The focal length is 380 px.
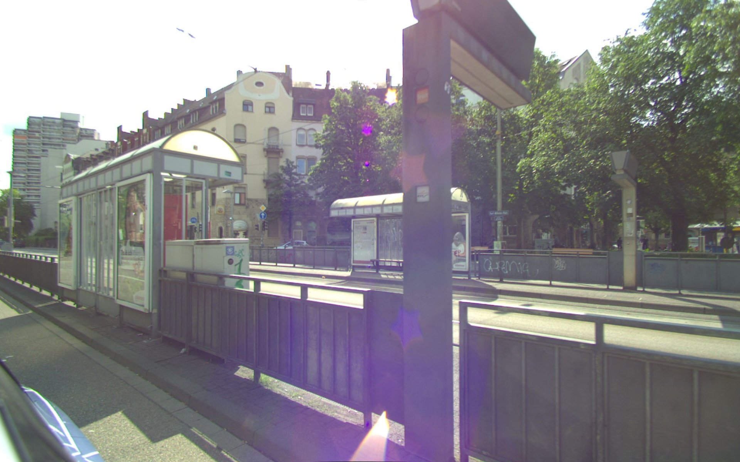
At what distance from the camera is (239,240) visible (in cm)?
425

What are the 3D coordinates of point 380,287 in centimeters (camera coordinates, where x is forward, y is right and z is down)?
(1187, 49, 172)

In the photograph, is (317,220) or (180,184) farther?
(317,220)

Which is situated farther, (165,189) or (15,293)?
(15,293)

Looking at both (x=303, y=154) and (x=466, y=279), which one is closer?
(x=466, y=279)

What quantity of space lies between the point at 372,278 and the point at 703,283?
8533mm

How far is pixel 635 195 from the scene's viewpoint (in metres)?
17.5

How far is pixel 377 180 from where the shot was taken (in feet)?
97.3

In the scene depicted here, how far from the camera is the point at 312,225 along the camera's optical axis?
44.9 m

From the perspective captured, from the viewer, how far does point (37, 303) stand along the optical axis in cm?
838

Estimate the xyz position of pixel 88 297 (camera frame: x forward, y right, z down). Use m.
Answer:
(7.18, -5.14, 1.24)

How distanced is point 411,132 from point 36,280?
12334mm

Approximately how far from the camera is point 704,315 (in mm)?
7230

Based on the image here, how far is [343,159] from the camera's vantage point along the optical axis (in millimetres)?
27806

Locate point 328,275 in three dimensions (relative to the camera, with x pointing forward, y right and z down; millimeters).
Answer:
(14177, -1321, 1661)

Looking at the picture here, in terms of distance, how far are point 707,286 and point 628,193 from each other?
12.7 meters

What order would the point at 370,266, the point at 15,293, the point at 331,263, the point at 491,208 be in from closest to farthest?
the point at 15,293 → the point at 370,266 → the point at 331,263 → the point at 491,208

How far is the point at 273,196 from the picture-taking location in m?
39.7

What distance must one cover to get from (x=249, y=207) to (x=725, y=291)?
134 ft

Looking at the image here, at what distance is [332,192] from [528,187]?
518 inches

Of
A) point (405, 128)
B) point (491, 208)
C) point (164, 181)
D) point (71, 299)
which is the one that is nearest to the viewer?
point (405, 128)

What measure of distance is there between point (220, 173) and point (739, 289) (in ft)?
35.9

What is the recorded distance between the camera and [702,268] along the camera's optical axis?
8.80 m
